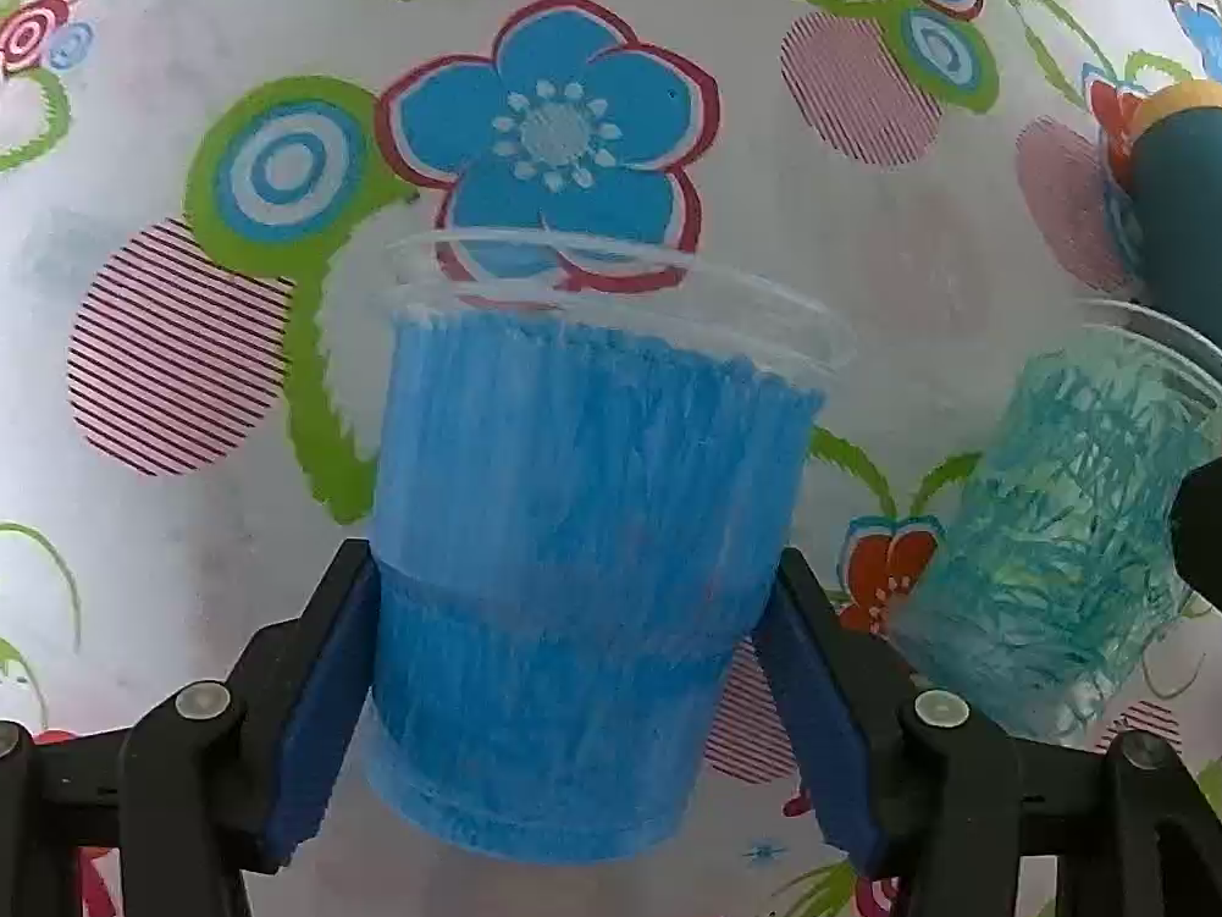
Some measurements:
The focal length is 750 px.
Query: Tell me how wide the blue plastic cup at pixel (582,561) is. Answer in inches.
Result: 2.2 in
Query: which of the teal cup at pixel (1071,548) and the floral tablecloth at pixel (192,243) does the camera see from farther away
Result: the floral tablecloth
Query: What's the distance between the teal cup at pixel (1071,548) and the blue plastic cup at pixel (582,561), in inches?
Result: 3.8 in
